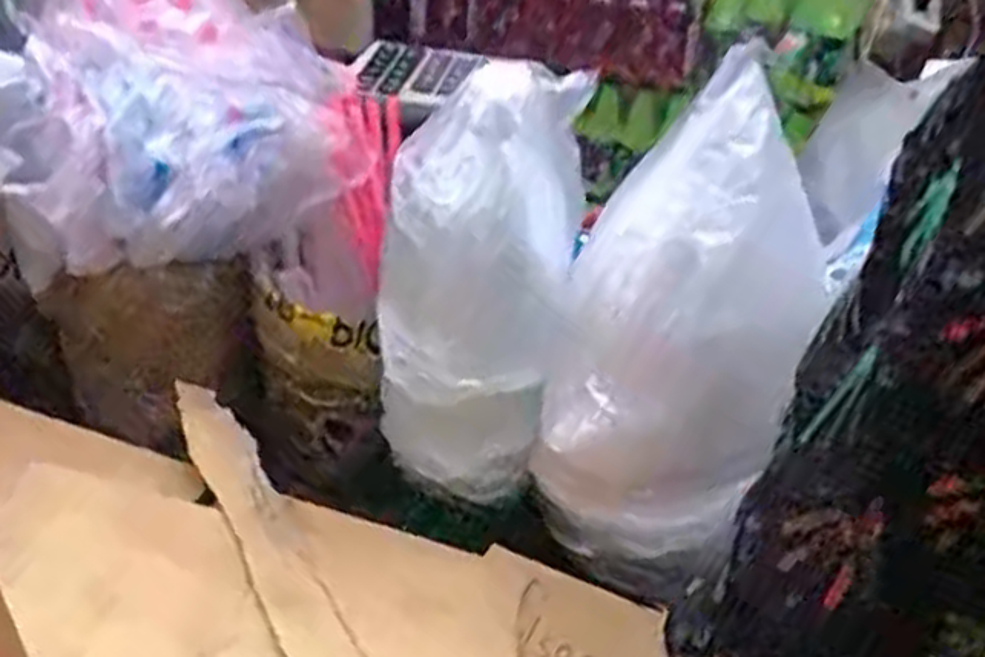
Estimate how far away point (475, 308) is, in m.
0.572
